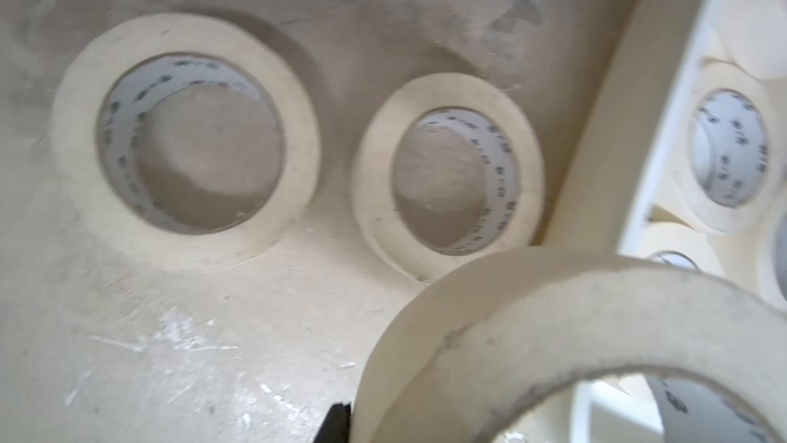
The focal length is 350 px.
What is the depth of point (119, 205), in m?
0.157
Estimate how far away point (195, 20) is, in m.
0.165
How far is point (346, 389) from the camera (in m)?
0.222
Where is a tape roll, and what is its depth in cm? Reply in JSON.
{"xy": [454, 101], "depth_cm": 20.1}
